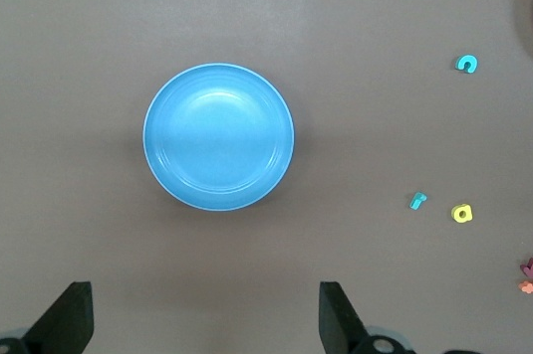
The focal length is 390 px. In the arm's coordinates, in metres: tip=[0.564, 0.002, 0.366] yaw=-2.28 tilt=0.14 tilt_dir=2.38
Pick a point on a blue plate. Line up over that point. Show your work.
Blue plate: at (218, 137)
Where the gripper would land: (225, 127)
Gap right in the image: about -0.009 m
Gap up in the image: about -0.013 m
Image right, in the arm's axes = (cos(yaw), sin(yaw)) = (cos(-2.28), sin(-2.28)) = (-0.651, -0.759)
Image up, in the arm's axes = (-sin(yaw), cos(yaw)) = (0.759, -0.651)
Move = gap right * image right + gap up * image up = -0.009 * (-0.651, -0.759) + (-0.013) * (0.759, -0.651) = (-0.004, 0.015) m
New position = tip + move = (0.564, 0.002) + (-0.004, 0.015) = (0.560, 0.017) m
Length of the move = sqrt((-0.004)^2 + 0.015^2) = 0.016 m
Lined up before moving (within 0.02 m)? 0.016 < 0.02, so yes
